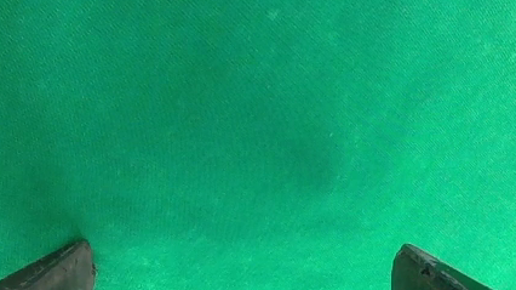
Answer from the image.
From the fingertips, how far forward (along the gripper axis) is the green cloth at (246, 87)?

0.033 m

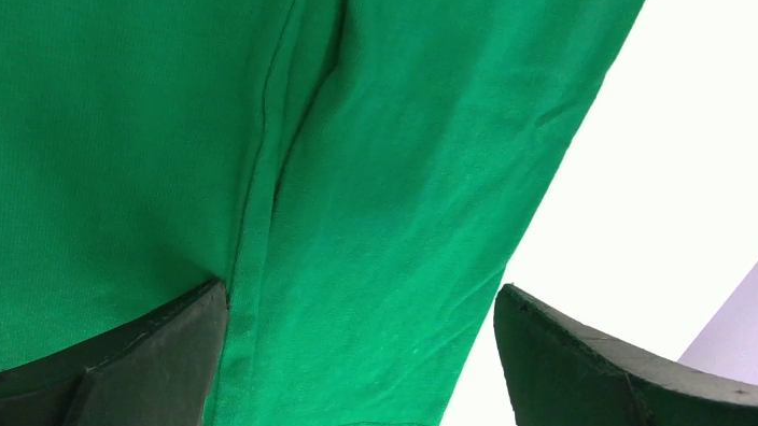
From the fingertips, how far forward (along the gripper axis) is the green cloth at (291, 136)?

0.025 m

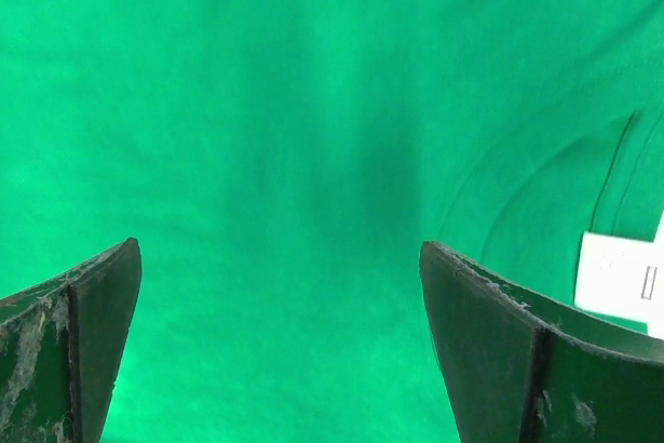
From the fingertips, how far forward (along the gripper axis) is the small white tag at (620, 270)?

0.018 m

